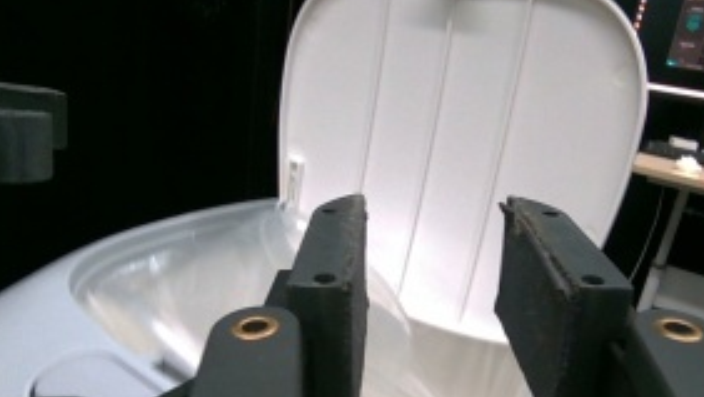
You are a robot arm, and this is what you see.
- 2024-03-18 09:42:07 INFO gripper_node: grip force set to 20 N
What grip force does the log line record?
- 20 N
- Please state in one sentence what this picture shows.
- The picture shows a dark two-fingered gripper in front of a pale container whose white, ridged lid stands open.
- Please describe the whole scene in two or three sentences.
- Two dark gripper fingers extend into the foreground, with a pale container and its raised white lid beyond them. Translucent material is visible at the container's opening. The background is mostly dark, with part of a table and a lit screen on the right.
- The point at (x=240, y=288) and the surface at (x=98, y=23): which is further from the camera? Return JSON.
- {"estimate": "surface at (x=98, y=23)"}
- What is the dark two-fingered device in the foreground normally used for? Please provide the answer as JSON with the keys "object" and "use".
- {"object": "gripper", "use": "grasping and holding objects"}
